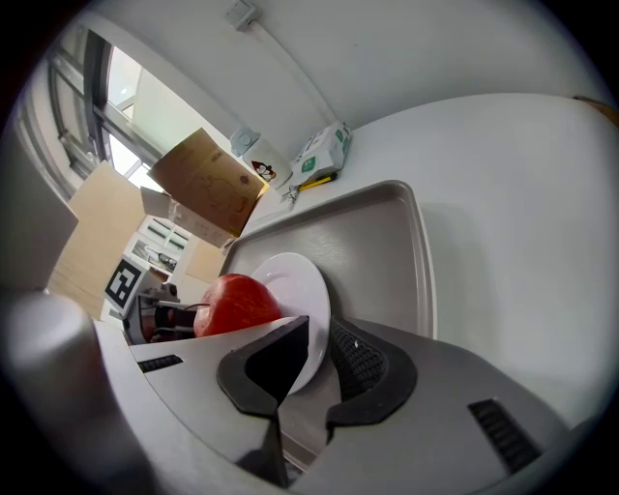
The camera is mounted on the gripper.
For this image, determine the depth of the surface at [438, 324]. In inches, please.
About 3.1 inches from the camera.
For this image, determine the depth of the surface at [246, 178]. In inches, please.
About 25.3 inches from the camera.
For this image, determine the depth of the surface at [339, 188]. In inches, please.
About 9.1 inches from the camera.
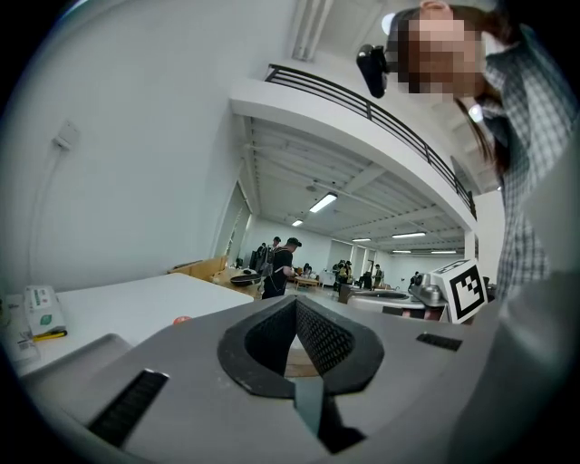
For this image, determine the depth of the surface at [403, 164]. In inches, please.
About 52.5 inches from the camera.
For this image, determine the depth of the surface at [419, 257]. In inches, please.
About 161.5 inches from the camera.
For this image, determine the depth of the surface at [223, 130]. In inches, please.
About 45.6 inches from the camera.
